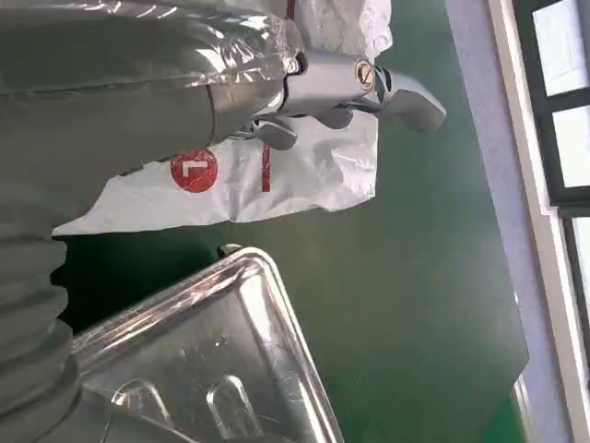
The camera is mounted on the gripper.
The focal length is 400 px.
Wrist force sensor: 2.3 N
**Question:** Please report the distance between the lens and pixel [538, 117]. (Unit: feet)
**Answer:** Looks like 7.1 feet.

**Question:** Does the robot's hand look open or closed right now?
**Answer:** It looks open.

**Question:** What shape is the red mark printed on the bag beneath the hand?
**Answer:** It is a round, filled-in circle with a pale character inside.

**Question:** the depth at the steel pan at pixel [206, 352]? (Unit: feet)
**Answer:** Somewhere near 0.8 feet.

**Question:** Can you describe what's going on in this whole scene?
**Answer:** A grey robotic arm, partly wrapped in clear plastic, reaches its hand over a crumpled white bag with red markings. The bag lies on a green surface near a shiny metal tray with rounded corners. A pale floor and dark-framed window panes are visible along the right side.

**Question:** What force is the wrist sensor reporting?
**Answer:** The wrist sensor is reporting a force of 2.3 N.

